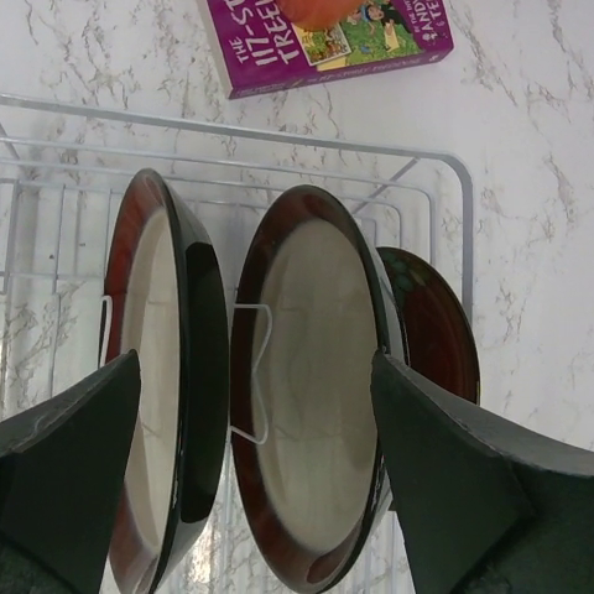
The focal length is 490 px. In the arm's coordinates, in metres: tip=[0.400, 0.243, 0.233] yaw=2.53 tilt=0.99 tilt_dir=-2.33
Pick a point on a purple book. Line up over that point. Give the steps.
Purple book: pixel (331, 37)
Going straight down, the gripper lands at: (236, 363)
Error right in the picture ≈ 0.102 m
Error up in the picture ≈ 0.246 m
Picture right, in the arm's axes = (cos(yaw), sin(yaw)) = (cos(2.53), sin(2.53)) = (-0.819, 0.574)
Picture up, in the arm's axes = (-sin(yaw), cos(yaw)) = (-0.574, -0.819)
Move = error right × picture right + error up × picture up = 0.102 × (-0.819, 0.574) + 0.246 × (-0.574, -0.819) = (-0.225, -0.143) m
Target = tip + move = (0.400, 0.243) + (-0.225, -0.143) = (0.175, 0.100) m
Distance to move = √((-0.225)² + (-0.143)²) = 0.267 m
Already lined up (within 0.02 m)? 0.267 ≥ 0.02, so no
